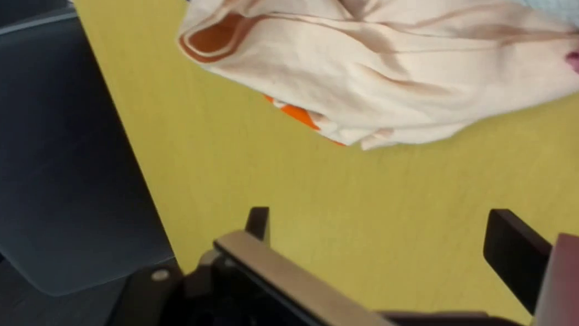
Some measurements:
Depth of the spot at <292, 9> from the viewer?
25.1 cm or so.

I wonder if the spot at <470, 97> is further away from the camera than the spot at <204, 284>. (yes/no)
yes

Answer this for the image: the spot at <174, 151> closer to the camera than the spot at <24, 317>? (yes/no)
yes

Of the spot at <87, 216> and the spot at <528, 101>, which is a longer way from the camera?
The spot at <87, 216> is the farther one.

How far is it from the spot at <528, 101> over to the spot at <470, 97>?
3.0 cm or so.

